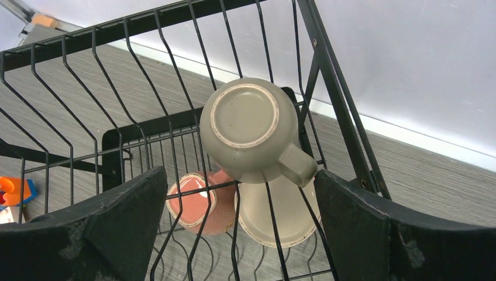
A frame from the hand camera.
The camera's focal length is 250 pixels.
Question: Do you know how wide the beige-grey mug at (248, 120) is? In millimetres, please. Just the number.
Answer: 52

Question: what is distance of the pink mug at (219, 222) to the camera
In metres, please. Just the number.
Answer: 0.28

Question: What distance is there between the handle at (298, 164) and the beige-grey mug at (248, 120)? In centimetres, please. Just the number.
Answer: 4

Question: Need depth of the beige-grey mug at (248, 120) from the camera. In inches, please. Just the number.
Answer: 5

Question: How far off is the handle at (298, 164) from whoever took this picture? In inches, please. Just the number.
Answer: 5

